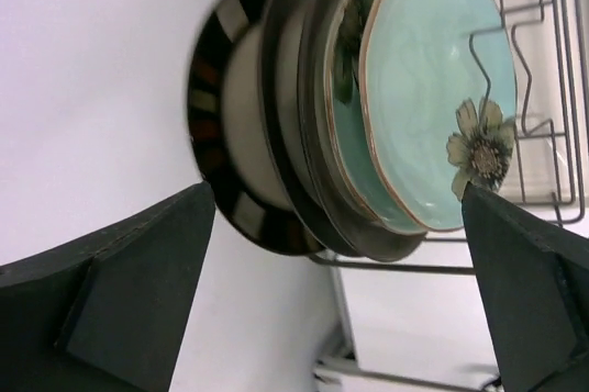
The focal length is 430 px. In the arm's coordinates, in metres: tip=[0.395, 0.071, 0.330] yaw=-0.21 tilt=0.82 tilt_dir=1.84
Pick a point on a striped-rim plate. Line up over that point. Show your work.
Striped-rim plate: pixel (215, 140)
Going straight down, the gripper lands at: (453, 129)
Offset right in the picture ≈ -0.134 m
Offset up in the picture ≈ -0.003 m
Picture right, in the arm's axes = (cos(yaw), sin(yaw)) = (cos(-0.21), sin(-0.21)) = (0.978, -0.208)
Picture up, in the arm's axes = (-sin(yaw), cos(yaw)) = (0.208, 0.978)
Move = offset right × picture right + offset up × picture up = -0.134 × (0.978, -0.208) + (-0.003) × (0.208, 0.978) = (-0.132, 0.025) m
Target = tip + move = (0.395, 0.071) + (-0.132, 0.025) = (0.263, 0.096) m
Distance to move = √((-0.132)² + 0.025²) = 0.134 m
Lined up to begin with (within 0.02 m)? 0.134 ≥ 0.02, so no
